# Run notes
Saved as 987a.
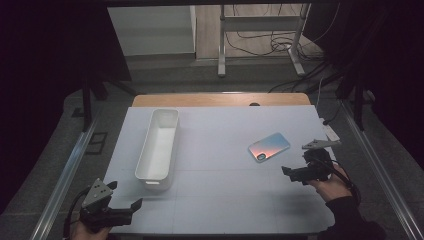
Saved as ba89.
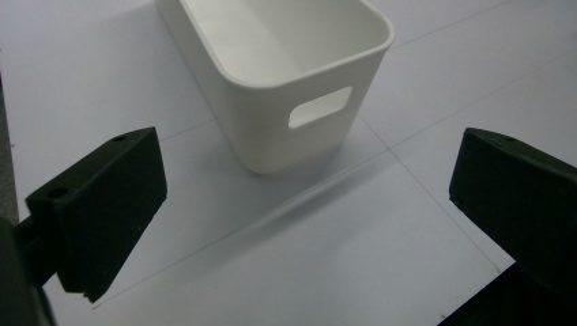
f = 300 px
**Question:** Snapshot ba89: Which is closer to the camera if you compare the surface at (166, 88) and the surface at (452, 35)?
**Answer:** the surface at (166, 88)

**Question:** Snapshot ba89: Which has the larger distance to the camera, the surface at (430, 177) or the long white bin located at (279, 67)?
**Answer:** the long white bin located at (279, 67)

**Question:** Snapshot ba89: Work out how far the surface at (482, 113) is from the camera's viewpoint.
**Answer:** approx. 25.5 centimeters

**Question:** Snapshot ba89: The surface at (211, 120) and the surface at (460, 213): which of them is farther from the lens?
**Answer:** the surface at (211, 120)

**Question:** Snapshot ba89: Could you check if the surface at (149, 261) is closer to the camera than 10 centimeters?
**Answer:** nope

